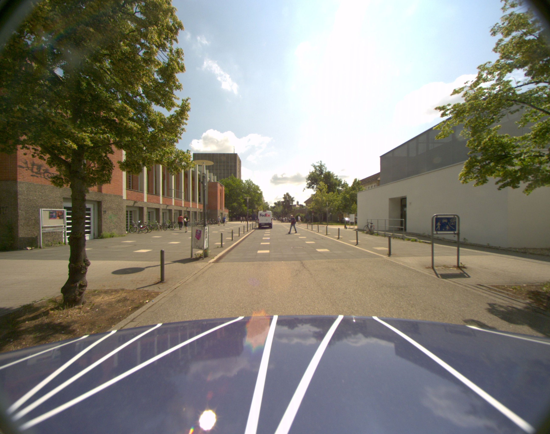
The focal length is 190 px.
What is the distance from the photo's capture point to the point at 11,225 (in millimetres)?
8555

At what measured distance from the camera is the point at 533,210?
853 centimetres

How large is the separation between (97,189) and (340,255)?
8.14 meters

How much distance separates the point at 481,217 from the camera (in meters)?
9.53

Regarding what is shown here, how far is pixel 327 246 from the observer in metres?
10.9

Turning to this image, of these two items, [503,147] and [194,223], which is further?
[194,223]

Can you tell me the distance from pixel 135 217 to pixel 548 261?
89.5 feet

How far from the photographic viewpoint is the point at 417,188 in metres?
13.8

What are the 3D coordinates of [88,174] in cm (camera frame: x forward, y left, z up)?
(397, 386, 91)

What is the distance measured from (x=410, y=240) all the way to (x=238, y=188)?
230 ft

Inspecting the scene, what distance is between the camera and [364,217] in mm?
21733

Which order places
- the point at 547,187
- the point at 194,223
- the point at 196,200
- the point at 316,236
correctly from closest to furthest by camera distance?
the point at 547,187 → the point at 316,236 → the point at 194,223 → the point at 196,200

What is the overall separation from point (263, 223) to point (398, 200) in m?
16.2

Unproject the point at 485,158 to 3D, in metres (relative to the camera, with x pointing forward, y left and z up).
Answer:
(4.39, -4.76, 1.38)

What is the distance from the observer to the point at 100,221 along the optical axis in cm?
1279

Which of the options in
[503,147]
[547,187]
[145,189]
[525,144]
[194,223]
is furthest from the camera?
[194,223]

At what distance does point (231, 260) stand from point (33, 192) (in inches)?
401

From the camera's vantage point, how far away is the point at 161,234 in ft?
57.2

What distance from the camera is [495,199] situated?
895 centimetres

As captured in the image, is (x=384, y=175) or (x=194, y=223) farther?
(x=194, y=223)

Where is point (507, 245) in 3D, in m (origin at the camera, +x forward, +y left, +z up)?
(8.52, -10.22, -1.14)

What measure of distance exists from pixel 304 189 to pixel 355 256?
179 feet

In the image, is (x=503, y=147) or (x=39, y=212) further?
(x=39, y=212)
